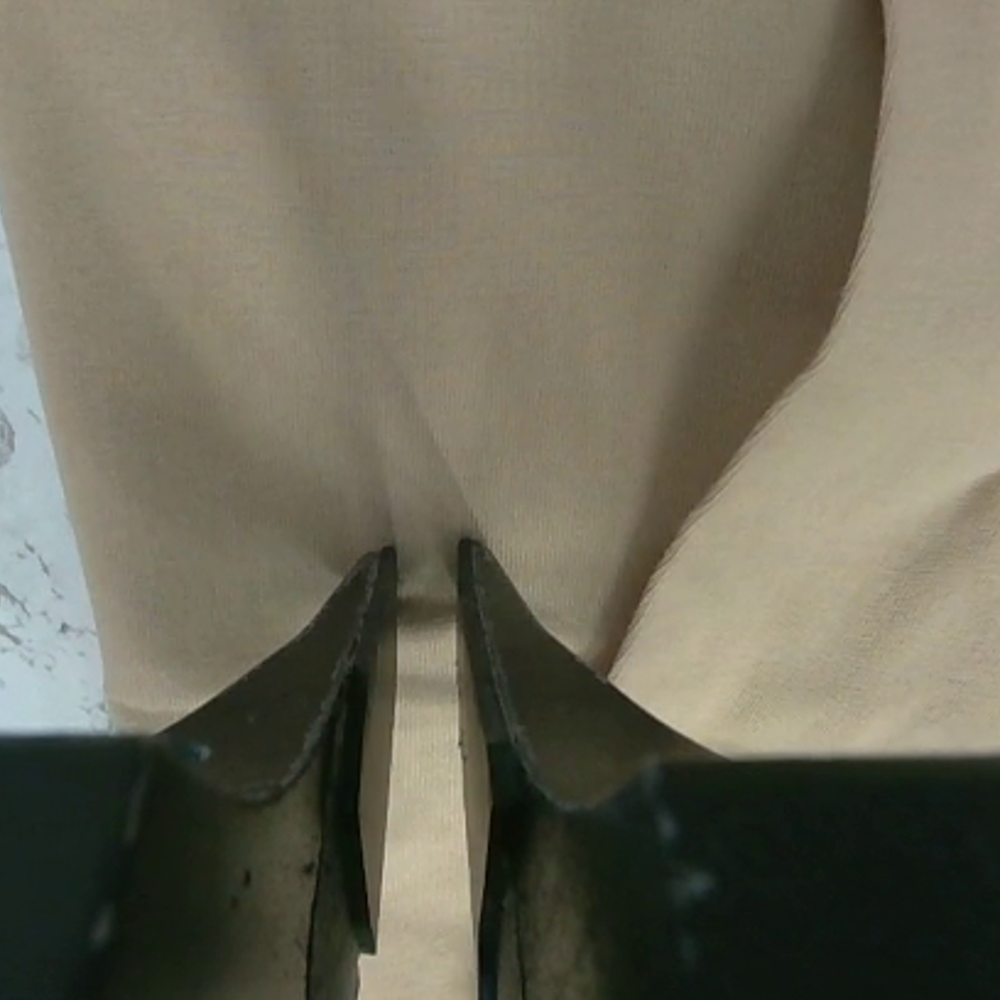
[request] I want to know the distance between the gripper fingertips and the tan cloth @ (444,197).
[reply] 5.7 centimeters
